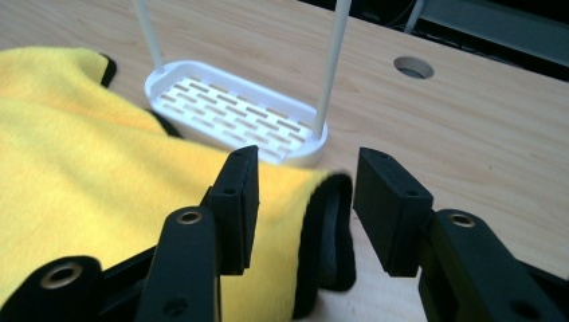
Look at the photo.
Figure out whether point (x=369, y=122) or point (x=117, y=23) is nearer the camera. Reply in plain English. Going with point (x=369, y=122).
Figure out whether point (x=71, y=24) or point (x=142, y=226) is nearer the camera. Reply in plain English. Going with point (x=142, y=226).
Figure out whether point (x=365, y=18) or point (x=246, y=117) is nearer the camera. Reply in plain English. Going with point (x=246, y=117).
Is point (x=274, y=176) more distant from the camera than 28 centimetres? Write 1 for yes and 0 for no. 0
